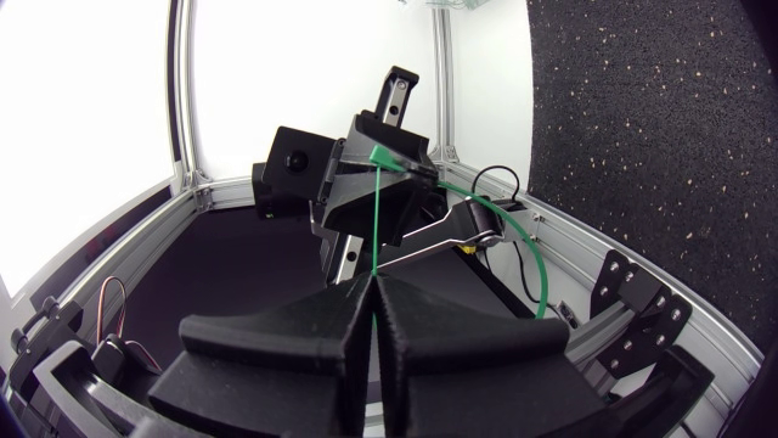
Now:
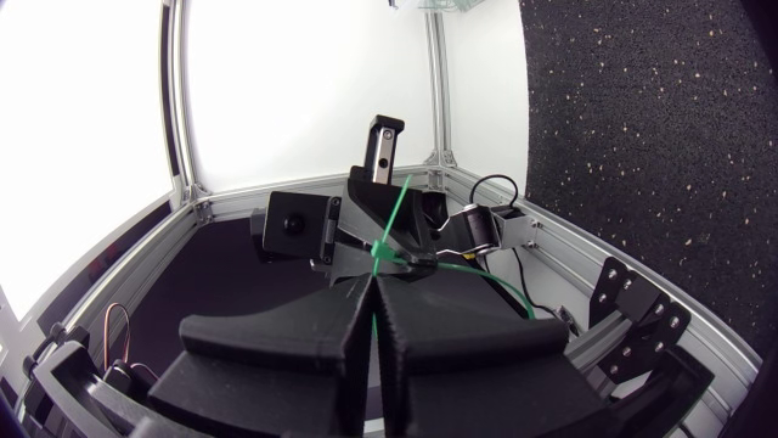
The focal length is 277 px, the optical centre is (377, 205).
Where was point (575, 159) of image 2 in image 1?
[578, 154]
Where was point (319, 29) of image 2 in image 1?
[326, 21]
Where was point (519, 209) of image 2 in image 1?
[521, 203]
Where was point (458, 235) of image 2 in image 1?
[461, 223]
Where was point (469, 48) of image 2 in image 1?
[475, 44]
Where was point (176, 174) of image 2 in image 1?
[178, 160]
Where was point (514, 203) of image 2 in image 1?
[516, 197]
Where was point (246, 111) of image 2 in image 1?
[250, 99]
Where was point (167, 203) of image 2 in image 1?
[167, 188]
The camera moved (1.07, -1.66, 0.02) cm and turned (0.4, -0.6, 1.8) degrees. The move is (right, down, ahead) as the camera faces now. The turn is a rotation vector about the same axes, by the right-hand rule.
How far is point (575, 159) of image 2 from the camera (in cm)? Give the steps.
Same point in image 1: (578, 154)
Lens distortion: too large to triangulate
Depth by eye ≈ 33.4 cm
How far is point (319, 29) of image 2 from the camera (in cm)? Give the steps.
Same point in image 1: (326, 21)
Lens distortion: too large to triangulate
Depth by eye ≈ 63.8 cm
